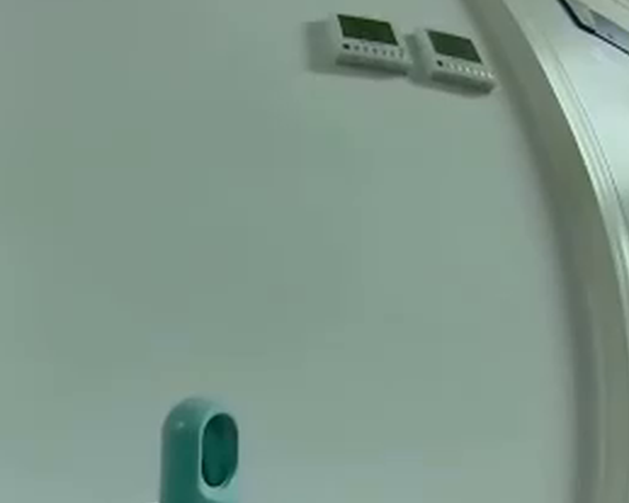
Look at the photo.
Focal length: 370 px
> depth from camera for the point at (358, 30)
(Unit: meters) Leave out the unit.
0.443
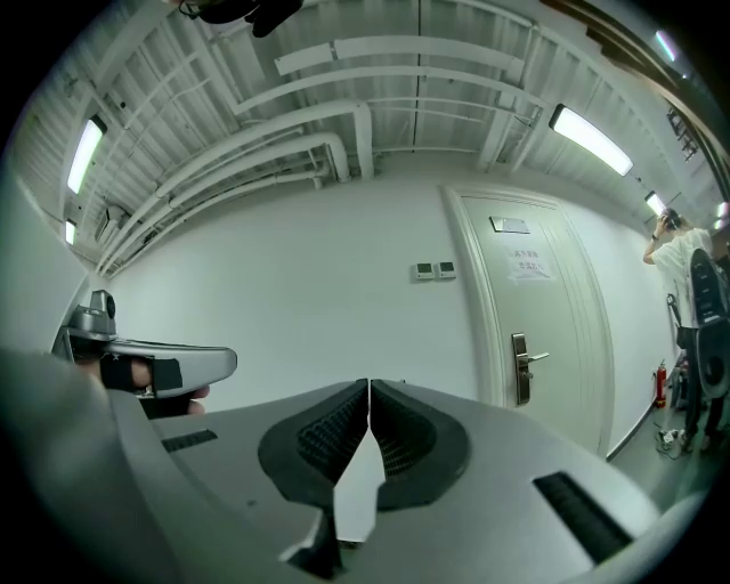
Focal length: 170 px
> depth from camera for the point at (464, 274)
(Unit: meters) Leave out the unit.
0.826
